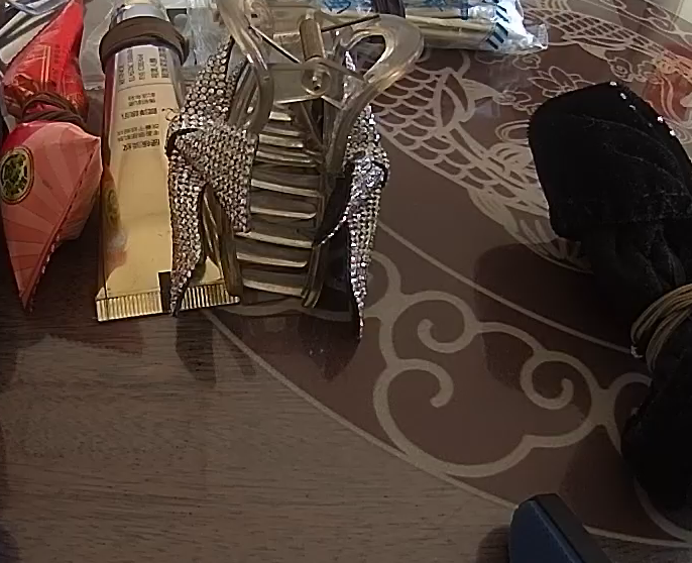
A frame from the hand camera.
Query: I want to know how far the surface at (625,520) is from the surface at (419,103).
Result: 14.6 cm
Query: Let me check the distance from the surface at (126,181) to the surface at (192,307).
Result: 4.1 cm
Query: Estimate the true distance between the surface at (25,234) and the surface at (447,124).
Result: 13.5 cm
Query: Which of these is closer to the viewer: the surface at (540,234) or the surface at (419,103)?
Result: the surface at (540,234)
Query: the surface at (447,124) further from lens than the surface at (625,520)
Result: yep
